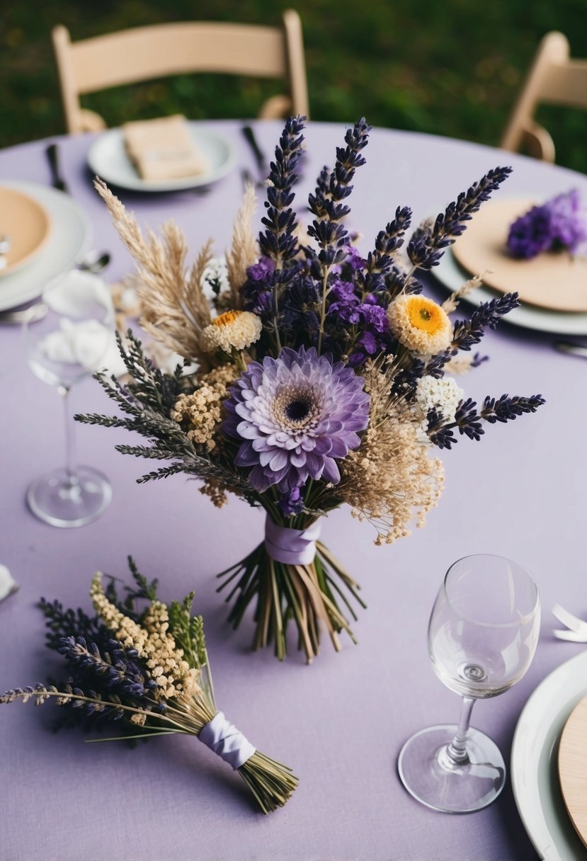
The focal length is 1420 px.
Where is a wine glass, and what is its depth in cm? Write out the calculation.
Pixel: (62, 369)
Edges: (67, 526), (74, 270)
Size in pixels = √((74 − 67)² + (526 − 270)²) = 256 px
Real size ≈ 21.7 cm
Depth = focal length × real size ÷ size in pixels = 1420 × 21.7 ÷ 256 = 120.4 cm
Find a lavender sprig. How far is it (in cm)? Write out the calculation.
Pixel: (282, 215)
Edges: (278, 348), (290, 117)
Size in pixels = √((290 − 278)² + (348 − 117)²) = 231 px
Real size ≈ 15.6 cm
Depth = focal length × real size ÷ size in pixels = 1420 × 15.6 ÷ 231 = 95.9 cm
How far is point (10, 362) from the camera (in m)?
1.337
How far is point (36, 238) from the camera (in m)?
1.448
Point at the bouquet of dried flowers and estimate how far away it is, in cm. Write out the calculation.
Pixel: (304, 379)
Edges: (283, 655), (300, 117)
Size in pixels = √((300 − 283)² + (655 − 117)²) = 538 px
Real size ≈ 37.3 cm
Depth = focal length × real size ÷ size in pixels = 1420 × 37.3 ÷ 538 = 98.4 cm
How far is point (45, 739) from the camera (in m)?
1.033
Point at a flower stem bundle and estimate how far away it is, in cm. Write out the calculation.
Pixel: (292, 599)
Edges: (221, 585), (364, 606)
Size in pixels = √((364 − 221)² + (606 − 585)²) = 145 px
Real size ≈ 11.1 cm
Depth = focal length × real size ÷ size in pixels = 1420 × 11.1 ÷ 145 = 108.7 cm
